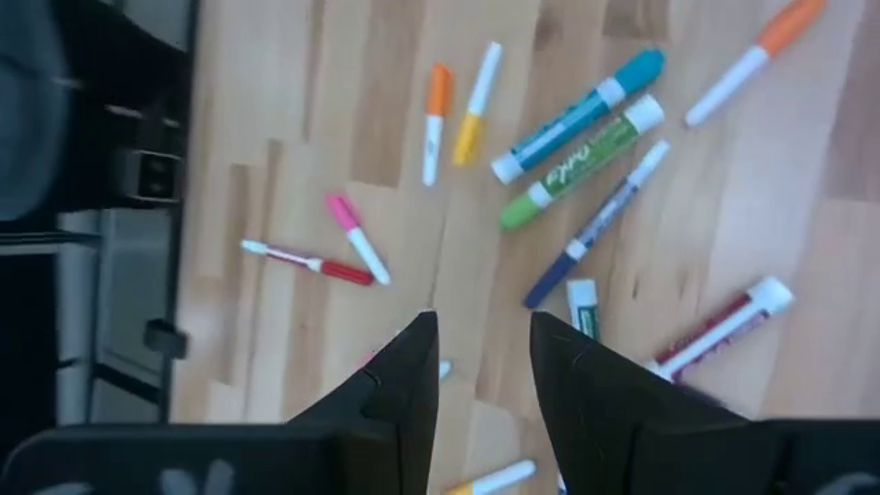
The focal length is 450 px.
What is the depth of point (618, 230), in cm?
28.8
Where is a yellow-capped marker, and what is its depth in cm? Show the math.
Pixel: (472, 124)
Endpoints: (462, 164), (493, 42)
Size in pixels = sqrt((493 - 462)^2 + (164 - 42)^2) = 126 px
Physical size: about 8.6 cm
Depth = focal length * physical size / size in pixels = 450 * 8.6 / 126 = 30.7 cm
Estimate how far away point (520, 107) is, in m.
0.307
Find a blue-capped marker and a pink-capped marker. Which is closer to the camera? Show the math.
Blue-capped marker: at (630, 184), depth: about 27.6 cm
Pink-capped marker: at (340, 206), depth: about 36.0 cm
Comparison: 27.6 < 36.0
Answer: blue-capped marker
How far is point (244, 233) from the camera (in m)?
0.408
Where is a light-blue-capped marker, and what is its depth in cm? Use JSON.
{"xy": [637, 74], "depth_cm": 26.7}
